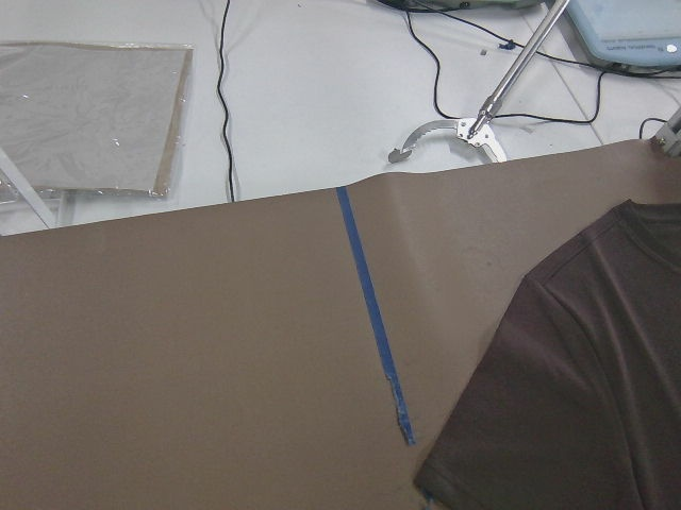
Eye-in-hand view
[request] Looking at this photo, what's the depth of the spot at (360, 264) in cm?
[reply] 46.5 cm
[request] Could you estimate how far the spot at (345, 21) is from the camera in cm?
[reply] 79.5 cm
[request] Taking 19 cm as the threshold, is the spot at (161, 306) beyond it from the camera? Yes or no?
[reply] yes
[request] Depth to the spot at (179, 405), please. I need it in cm.
[reply] 39.5 cm
